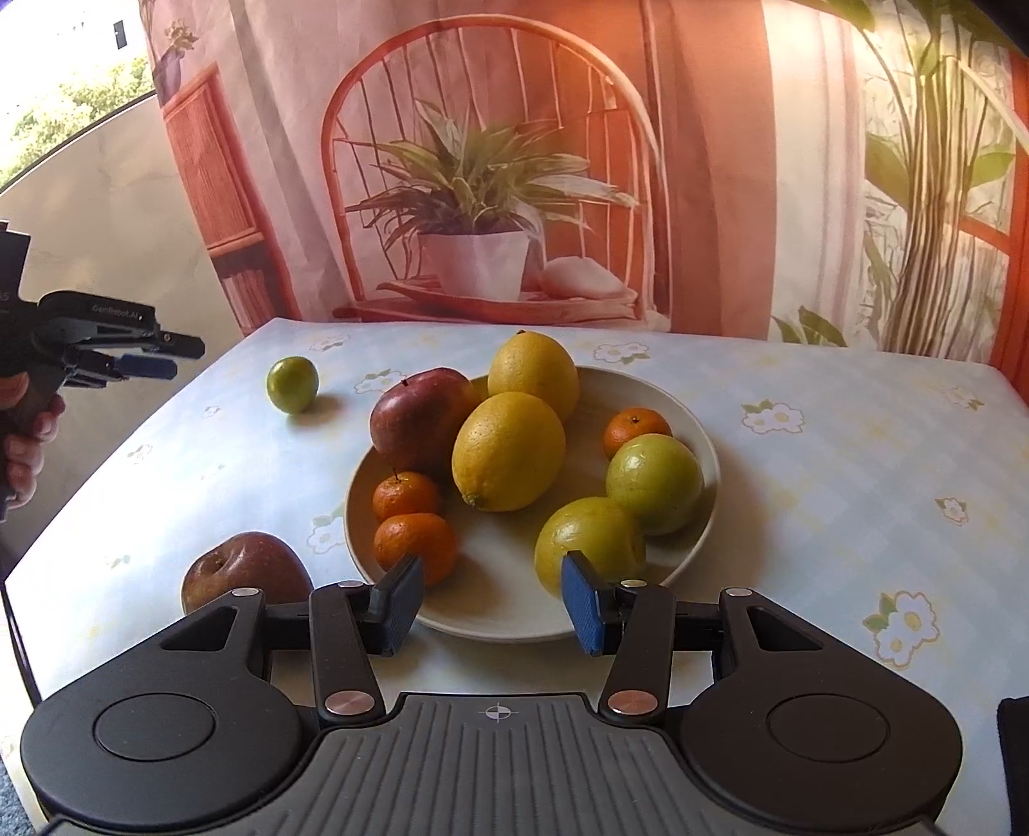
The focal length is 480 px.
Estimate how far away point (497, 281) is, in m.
0.524
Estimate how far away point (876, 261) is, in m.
0.331
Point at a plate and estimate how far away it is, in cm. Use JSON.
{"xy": [494, 599], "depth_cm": 21.4}
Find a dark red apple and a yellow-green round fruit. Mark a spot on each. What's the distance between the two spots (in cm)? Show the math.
Dark red apple: pixel (251, 558), depth ≈ 18.8 cm
Yellow-green round fruit: pixel (595, 527), depth ≈ 18.1 cm
Difference in the image plane ≈ 14.5 cm
Depth difference = 18.8 − 18.1 = 0.7 cm
Total distance = √(difference in the image plane² + depth difference²) = √(14.5² + 0.7²) = 14.5 cm
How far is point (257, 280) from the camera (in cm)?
67.3
